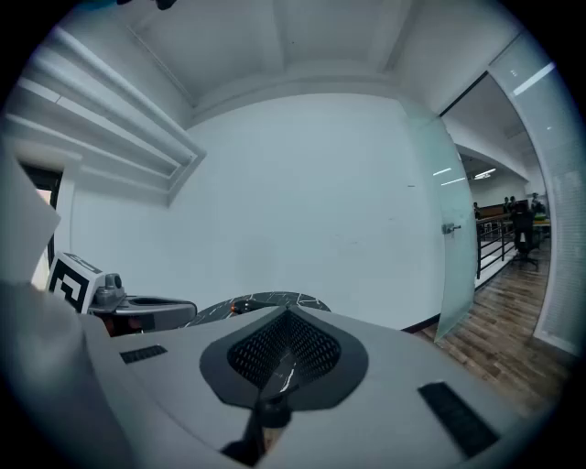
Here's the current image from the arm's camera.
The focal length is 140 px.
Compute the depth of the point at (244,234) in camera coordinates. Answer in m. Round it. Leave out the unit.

0.97

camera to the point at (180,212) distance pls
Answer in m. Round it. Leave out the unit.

0.99

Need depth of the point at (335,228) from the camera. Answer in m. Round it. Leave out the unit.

0.95

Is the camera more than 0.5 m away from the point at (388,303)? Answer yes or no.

yes

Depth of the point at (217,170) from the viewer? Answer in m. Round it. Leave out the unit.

0.98

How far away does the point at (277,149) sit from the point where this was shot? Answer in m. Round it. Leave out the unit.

0.96

